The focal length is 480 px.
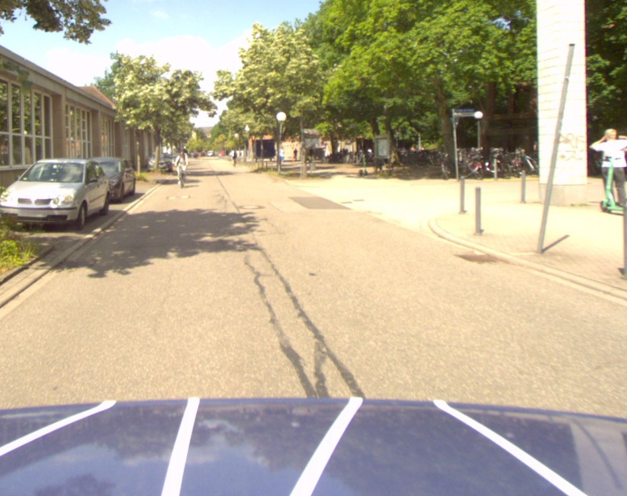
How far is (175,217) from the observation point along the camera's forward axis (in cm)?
1235

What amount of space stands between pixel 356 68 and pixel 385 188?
577 cm

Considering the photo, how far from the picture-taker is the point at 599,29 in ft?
76.0

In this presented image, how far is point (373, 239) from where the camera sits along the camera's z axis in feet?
31.7

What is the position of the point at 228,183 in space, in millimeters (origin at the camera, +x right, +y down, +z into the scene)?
(-4395, -3240, 24051)

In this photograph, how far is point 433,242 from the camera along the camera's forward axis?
9.44 meters

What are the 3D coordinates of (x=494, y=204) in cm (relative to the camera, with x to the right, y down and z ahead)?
(464, -130, 1458)

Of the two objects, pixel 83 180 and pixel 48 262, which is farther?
pixel 83 180

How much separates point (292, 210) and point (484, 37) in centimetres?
1139

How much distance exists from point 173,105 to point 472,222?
71.0 ft

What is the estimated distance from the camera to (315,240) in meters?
9.25

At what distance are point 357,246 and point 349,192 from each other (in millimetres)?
10354

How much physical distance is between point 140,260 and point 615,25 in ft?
74.8

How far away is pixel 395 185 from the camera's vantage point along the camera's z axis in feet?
66.5

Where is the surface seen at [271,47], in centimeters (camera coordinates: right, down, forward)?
(-227, -1101, 2553)

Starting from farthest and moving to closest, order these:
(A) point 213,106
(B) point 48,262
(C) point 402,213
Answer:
(A) point 213,106 > (C) point 402,213 > (B) point 48,262

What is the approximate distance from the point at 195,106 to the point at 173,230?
21516 mm

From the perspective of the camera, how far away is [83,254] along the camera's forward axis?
25.9 feet

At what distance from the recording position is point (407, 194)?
17412 mm

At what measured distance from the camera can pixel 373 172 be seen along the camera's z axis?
2789cm

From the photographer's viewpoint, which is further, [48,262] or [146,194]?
[146,194]

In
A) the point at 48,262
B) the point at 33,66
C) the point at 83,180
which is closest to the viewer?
the point at 48,262

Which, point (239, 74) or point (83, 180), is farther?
point (239, 74)
